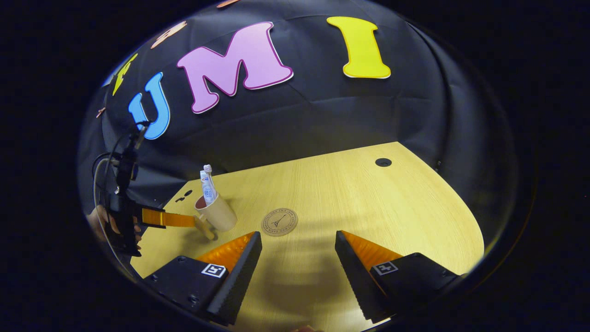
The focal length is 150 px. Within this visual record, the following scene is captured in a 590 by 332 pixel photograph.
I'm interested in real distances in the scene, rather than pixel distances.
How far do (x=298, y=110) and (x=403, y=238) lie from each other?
48.3cm

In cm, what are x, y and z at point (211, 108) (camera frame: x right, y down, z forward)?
(-29.2, -24.5, 41.2)

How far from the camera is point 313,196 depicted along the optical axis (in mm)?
385

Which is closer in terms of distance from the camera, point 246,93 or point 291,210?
point 291,210

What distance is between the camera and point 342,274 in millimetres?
174

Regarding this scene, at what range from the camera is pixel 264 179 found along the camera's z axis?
53.7 centimetres

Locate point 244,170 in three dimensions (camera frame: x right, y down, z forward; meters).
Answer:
(-0.238, 0.001, 0.654)

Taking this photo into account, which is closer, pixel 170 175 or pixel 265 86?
pixel 265 86

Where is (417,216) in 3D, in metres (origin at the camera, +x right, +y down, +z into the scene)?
(0.253, 0.108, 0.215)

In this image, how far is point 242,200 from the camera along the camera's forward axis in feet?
1.467

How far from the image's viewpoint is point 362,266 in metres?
0.075

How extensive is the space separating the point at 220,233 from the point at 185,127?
476 mm

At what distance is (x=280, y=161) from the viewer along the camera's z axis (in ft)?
2.008

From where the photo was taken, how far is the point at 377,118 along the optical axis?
449 mm

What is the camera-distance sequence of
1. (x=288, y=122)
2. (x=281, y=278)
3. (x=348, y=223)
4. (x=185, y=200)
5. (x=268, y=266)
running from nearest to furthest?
(x=281, y=278)
(x=268, y=266)
(x=348, y=223)
(x=288, y=122)
(x=185, y=200)

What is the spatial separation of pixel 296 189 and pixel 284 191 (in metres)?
0.036

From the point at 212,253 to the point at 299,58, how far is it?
52.3 centimetres

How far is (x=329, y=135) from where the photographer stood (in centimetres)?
51.7

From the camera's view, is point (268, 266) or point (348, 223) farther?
point (348, 223)

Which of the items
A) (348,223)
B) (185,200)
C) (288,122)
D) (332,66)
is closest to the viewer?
(348,223)

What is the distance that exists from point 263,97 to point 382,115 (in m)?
0.418

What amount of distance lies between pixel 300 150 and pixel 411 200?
1.419 ft
